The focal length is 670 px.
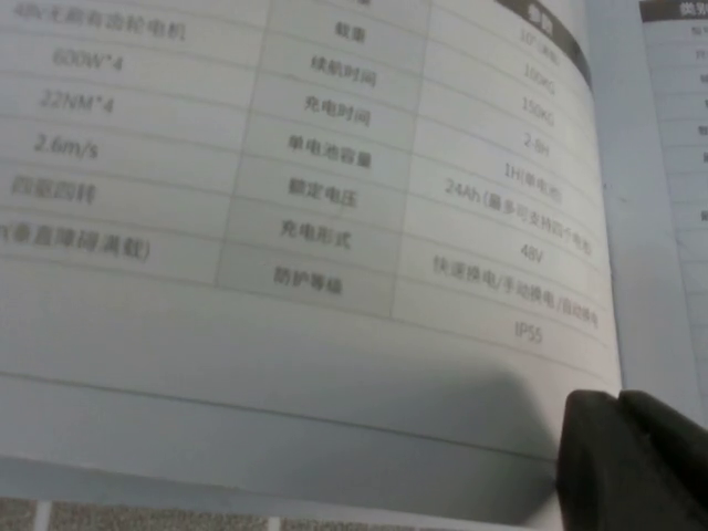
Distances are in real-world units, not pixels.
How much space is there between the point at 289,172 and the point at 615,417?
64 mm

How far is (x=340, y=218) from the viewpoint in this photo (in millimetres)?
114

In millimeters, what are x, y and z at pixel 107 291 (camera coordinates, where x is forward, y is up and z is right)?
(100, -3, -36)

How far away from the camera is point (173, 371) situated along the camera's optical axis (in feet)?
0.33

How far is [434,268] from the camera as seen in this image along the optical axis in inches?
4.68

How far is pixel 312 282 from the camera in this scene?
0.11 m

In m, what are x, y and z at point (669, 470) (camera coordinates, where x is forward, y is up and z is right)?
(0.084, -0.025, 0.040)

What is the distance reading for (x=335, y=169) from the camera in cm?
11.7

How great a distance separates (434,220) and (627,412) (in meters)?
0.04

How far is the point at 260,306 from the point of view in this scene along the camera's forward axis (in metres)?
0.11

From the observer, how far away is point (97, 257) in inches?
3.97

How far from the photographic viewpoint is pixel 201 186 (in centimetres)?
10.8

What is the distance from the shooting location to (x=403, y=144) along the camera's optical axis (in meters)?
0.12

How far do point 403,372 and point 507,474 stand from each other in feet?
0.08

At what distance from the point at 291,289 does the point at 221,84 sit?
38 millimetres

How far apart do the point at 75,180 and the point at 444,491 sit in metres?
0.08

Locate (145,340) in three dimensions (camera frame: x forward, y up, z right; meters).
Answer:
(0.100, -0.010, -0.030)

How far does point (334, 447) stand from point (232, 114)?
0.06 metres
